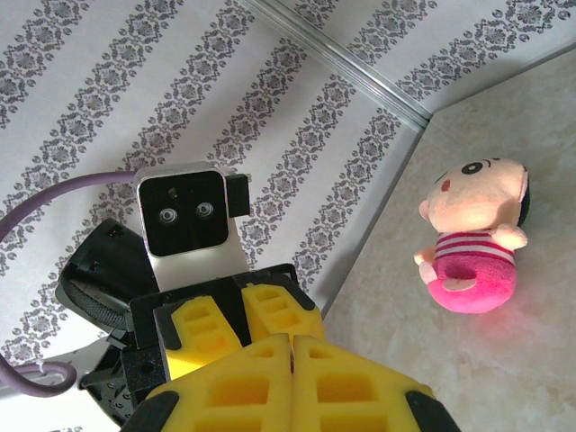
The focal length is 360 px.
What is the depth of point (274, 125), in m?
0.77
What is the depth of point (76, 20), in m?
0.68
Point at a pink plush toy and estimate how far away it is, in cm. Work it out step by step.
Location: (477, 204)
Edges: (463, 313), (480, 160)
Apparent span = √((480 − 463)² + (313 − 160)²) = 154 px
Real span ≈ 16.8 cm
Distance from the camera = focal length × real span / apparent span = 360 × 16.8 / 154 = 39.3 cm
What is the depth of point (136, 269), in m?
0.24
